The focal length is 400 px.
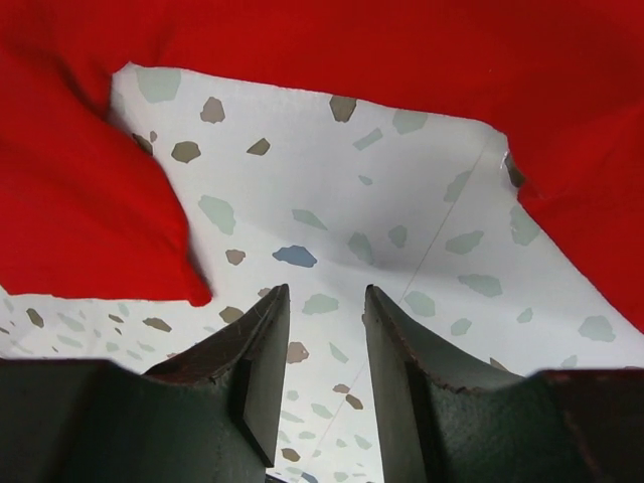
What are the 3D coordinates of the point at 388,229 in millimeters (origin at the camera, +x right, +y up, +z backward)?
(22, 7, -150)

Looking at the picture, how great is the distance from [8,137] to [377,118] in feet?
0.546

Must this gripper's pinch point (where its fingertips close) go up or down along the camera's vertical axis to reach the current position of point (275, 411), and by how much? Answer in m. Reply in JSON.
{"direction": "down", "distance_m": 0.030}

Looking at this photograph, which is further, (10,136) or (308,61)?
(10,136)

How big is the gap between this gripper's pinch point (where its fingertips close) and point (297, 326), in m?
0.055

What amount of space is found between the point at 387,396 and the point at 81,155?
0.160m

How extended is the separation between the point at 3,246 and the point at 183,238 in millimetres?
133

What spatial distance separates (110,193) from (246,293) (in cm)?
7.6

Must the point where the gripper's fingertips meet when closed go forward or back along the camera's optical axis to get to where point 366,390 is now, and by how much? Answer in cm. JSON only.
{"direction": "forward", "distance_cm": 6.5}

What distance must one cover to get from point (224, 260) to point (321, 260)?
48 millimetres

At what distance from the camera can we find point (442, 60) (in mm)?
109

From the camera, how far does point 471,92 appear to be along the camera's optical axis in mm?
111

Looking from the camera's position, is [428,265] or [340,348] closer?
[428,265]

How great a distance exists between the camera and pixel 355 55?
0.114 metres

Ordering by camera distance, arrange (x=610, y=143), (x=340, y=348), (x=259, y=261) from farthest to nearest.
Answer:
(x=340, y=348), (x=259, y=261), (x=610, y=143)

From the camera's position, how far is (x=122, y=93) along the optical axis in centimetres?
14.7

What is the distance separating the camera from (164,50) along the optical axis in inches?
5.07

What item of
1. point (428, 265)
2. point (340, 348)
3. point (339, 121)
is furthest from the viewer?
point (340, 348)

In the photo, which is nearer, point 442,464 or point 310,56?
point 442,464

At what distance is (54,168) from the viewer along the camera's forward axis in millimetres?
179

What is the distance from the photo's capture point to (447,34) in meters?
0.104

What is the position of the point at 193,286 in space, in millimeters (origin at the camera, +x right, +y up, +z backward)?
(-66, -19, -191)

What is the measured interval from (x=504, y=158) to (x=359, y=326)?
3.90 inches

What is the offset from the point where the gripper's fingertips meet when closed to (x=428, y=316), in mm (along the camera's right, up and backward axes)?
(44, -12, -21)

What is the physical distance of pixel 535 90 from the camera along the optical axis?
0.343 ft

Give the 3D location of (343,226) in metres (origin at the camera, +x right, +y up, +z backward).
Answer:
(0.005, 0.008, -0.155)

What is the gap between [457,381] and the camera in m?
0.063
